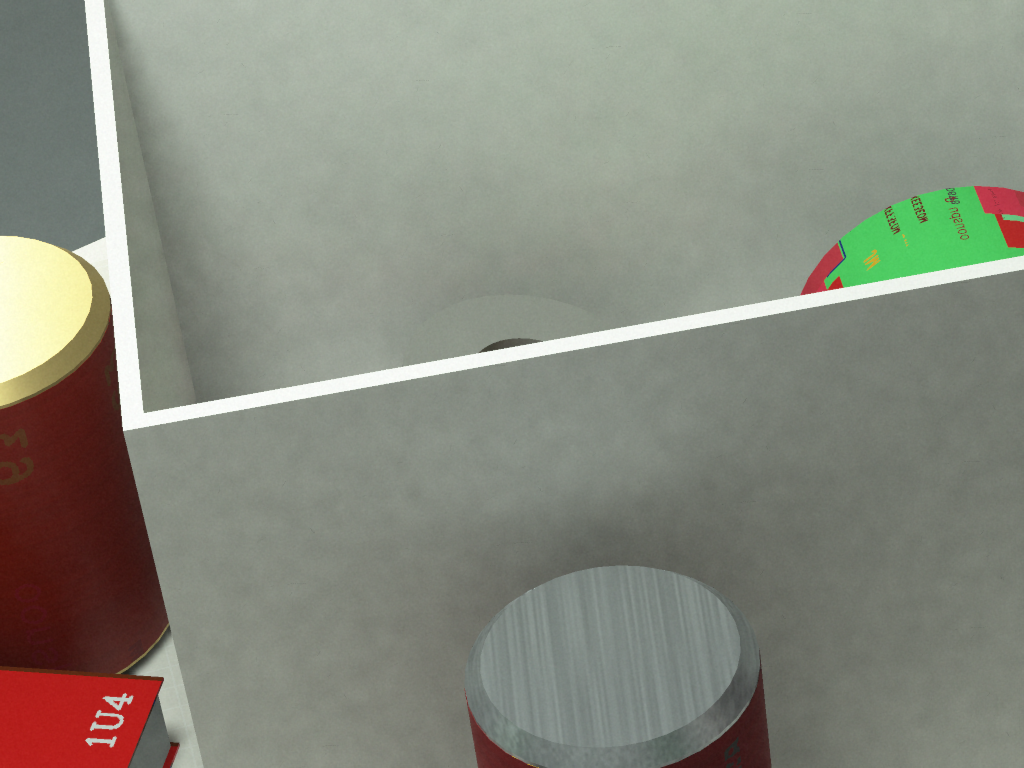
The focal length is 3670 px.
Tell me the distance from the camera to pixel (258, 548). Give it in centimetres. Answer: The distance from the camera to pixel (258, 548) is 84.2 centimeters.
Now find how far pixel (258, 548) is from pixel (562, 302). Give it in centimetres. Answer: A straight line from pixel (562, 302) to pixel (258, 548) would be 19.5 centimeters long.
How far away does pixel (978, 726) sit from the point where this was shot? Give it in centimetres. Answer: The camera depth at pixel (978, 726) is 91.0 centimeters.
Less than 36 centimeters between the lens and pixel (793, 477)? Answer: no
